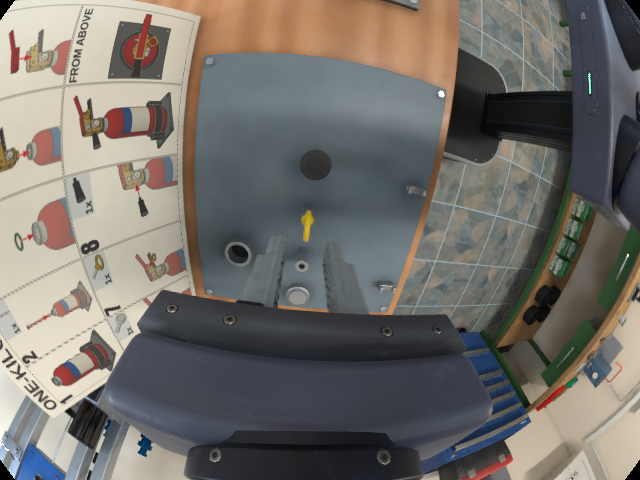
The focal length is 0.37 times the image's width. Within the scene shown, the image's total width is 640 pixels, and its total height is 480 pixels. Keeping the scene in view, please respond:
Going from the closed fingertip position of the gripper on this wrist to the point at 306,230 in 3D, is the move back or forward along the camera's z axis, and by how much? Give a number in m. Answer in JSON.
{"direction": "forward", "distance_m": 0.030}

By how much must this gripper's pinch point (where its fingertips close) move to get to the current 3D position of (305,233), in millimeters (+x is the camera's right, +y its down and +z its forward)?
(-2, -13, 32)

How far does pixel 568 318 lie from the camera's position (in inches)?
43.68

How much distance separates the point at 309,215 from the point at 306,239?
0.82 inches

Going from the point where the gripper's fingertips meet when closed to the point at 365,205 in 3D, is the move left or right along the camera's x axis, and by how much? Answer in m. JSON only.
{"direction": "right", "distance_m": 0.061}

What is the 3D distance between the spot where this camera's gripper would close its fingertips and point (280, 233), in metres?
0.11

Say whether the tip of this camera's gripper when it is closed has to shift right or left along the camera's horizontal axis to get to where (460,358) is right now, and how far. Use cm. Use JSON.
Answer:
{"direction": "right", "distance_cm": 5.6}

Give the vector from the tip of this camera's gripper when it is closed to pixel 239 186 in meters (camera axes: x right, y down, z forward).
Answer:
(-0.078, -0.066, 0.078)

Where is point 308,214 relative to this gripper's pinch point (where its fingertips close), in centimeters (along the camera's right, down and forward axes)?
(0.1, -2.9, 3.3)

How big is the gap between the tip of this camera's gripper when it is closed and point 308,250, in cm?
11.4

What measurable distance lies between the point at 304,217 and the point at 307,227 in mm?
25

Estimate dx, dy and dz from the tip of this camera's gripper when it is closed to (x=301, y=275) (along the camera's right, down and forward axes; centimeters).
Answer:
(-1.3, 3.7, 13.0)

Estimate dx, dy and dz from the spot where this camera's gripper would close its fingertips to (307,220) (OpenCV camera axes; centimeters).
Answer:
(0.0, -2.4, 3.0)

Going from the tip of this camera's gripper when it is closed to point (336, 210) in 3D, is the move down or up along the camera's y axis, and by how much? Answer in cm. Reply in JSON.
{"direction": "up", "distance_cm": 4.0}

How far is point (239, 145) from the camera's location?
22.2cm

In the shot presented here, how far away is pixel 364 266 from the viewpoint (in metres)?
0.29

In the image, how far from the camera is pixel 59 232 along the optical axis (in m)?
0.12

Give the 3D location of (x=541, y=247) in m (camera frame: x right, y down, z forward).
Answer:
(1.755, 0.059, 1.262)

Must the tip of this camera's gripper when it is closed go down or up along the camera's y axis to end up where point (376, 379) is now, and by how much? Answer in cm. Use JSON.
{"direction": "down", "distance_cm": 2.9}
